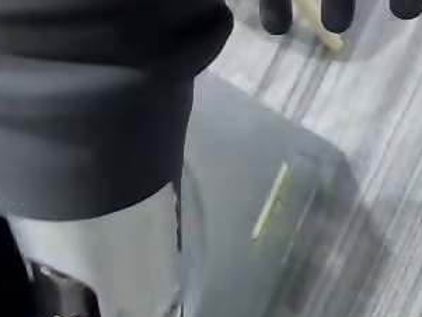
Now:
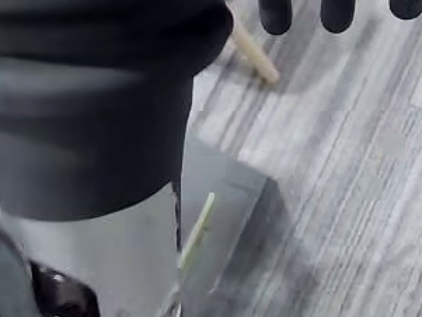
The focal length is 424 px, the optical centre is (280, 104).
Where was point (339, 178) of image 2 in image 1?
[411, 147]
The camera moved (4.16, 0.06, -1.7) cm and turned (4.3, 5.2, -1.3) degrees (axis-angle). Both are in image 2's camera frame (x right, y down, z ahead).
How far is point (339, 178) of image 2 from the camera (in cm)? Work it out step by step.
Same point in image 1: (411, 147)
Lens distortion: small
With the camera's turn undone = (411, 147) rotated by (-4.3, -5.2, 1.3) degrees = (370, 181)
Disparity in x = 370 - 339 = 31 px
Pixels from centre = 370 - 280 = 90 px
Depth = (focal length * move right - pixels from centre * move ahead) / disparity = (424 * 4.16 - 90 * (-1.7)) / 31 = (1763.84 - (-153)) / 31 = 1916.84 / 31 = 61.8 cm
